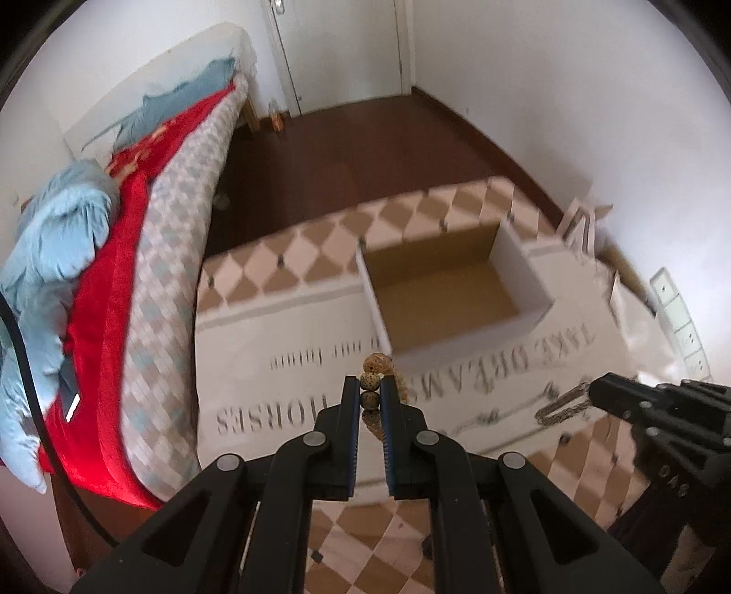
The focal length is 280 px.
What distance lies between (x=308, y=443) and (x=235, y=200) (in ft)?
4.723

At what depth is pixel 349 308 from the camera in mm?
341

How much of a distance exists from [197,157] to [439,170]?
3.327ft

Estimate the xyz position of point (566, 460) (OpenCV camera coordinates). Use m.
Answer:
(0.224, 0.169, 0.221)

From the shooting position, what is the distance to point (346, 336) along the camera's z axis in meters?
0.324

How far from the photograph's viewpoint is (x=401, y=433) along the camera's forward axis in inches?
3.11

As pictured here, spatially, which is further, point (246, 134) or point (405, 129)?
point (246, 134)

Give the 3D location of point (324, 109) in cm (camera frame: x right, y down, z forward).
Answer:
(-31.9, -147.6, 166.8)

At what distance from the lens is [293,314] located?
0.345 meters

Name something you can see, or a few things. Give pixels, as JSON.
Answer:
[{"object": "red blanket", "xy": [109, 274]}, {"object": "beaded bracelet", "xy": [370, 383]}]

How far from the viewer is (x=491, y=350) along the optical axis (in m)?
0.296

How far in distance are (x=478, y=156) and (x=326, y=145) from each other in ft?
2.704

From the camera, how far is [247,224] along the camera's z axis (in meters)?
1.116

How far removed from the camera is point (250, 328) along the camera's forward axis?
1.121 ft

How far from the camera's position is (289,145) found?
1.433 meters

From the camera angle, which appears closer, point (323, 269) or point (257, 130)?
point (323, 269)

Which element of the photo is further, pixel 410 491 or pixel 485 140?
pixel 485 140

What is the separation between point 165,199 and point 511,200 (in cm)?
73.7
